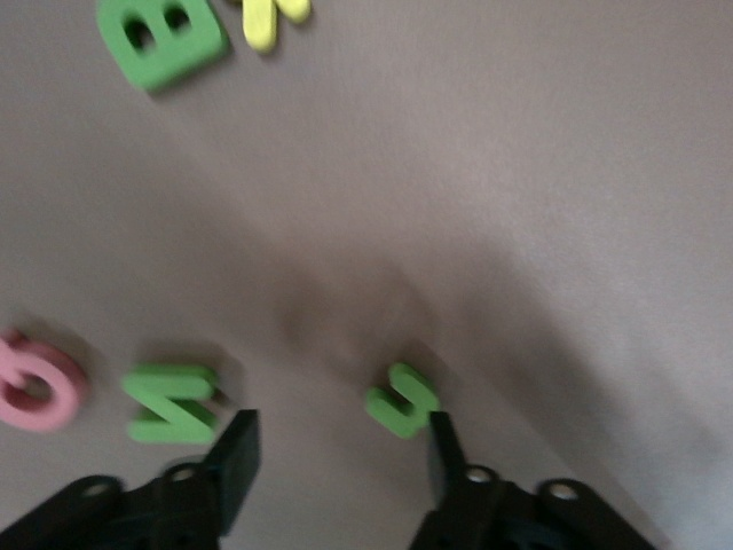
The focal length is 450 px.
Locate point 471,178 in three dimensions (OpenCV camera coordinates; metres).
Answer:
(0.034, -0.034, 0.150)

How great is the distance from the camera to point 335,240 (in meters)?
0.15

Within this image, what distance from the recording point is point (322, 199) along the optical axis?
15.0 cm

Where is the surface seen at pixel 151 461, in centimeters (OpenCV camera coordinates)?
(-9.0, 7.4, 18.1)

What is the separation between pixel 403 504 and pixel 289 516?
0.05 meters

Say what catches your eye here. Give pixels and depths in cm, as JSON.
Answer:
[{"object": "small green letter", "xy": [406, 393], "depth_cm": 16.7}, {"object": "pink letter", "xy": [34, 384], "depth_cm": 16.4}]

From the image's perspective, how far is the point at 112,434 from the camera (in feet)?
0.58

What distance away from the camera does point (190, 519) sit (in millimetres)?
89

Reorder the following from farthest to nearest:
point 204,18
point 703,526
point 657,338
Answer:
point 703,526 → point 657,338 → point 204,18

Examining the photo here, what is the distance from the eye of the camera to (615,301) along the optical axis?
0.553ft

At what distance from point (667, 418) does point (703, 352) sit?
33 mm

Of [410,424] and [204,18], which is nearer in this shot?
[204,18]

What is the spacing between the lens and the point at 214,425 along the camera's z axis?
0.560 feet

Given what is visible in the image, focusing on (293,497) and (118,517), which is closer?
(118,517)

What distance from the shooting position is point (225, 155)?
5.65 inches

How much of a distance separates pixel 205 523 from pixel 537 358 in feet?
0.44

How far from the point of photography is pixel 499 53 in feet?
0.45

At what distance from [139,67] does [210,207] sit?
45 mm
